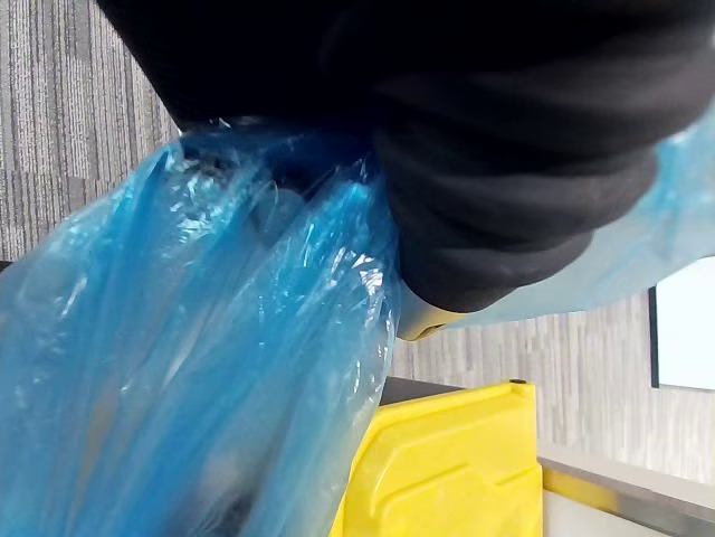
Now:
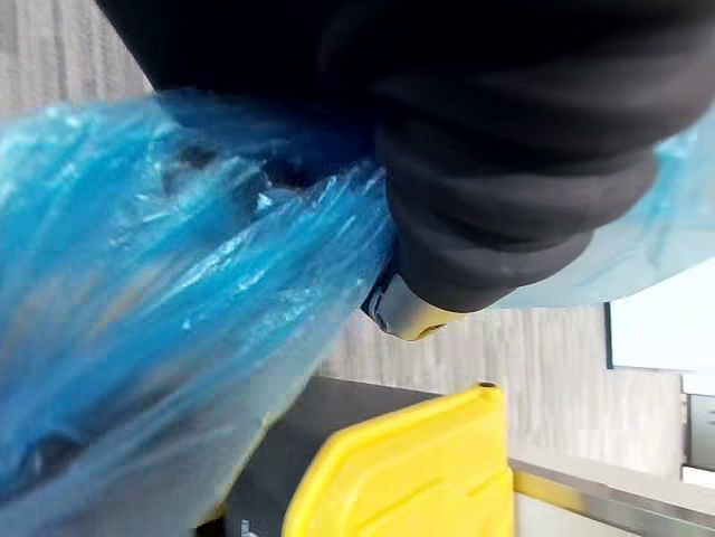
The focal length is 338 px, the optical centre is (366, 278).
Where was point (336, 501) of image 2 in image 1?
[370, 469]
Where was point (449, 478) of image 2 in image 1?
[477, 464]
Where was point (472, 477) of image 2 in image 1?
[500, 467]
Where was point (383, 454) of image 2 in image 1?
[414, 432]
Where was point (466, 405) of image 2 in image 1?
[495, 398]
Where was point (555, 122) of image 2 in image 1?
on the gripper
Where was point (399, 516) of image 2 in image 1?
[428, 492]
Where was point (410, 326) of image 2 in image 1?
on the gripper
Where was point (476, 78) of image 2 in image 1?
on the gripper
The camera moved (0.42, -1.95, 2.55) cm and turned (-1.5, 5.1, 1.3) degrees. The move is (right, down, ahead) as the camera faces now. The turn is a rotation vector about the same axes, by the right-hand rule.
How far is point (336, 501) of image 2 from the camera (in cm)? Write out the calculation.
Match in image 1: (370, 469)
Lens distortion: small
With the camera's turn undone = (370, 469) rotated by (1.5, -5.1, -1.3) degrees = (344, 458)
Disparity in y = 458 − 501 = -43 px
Pixels from centre = 458 − 278 = 180 px
Depth = (focal length × move down − pixels from centre × move ahead) / disparity = (338 × (-1.95) − 180 × 2.55) / (-43) = (-659.1 − 459) / (-43) = -1118.1 / (-43) = 26.0 cm
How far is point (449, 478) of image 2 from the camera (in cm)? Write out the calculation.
Match in image 1: (477, 464)
Lens distortion: small
With the camera's turn undone = (477, 464) rotated by (1.5, -5.1, -1.3) degrees = (447, 446)
Disparity in y = 446 − 478 = -32 px
Pixels from centre = 446 − 278 = 168 px
Depth = (focal length × move down − pixels from centre × move ahead) / disparity = (338 × (-1.95) − 168 × 2.55) / (-32) = (-659.1 − 428.4) / (-32) = -1087.5 / (-32) = 34.0 cm
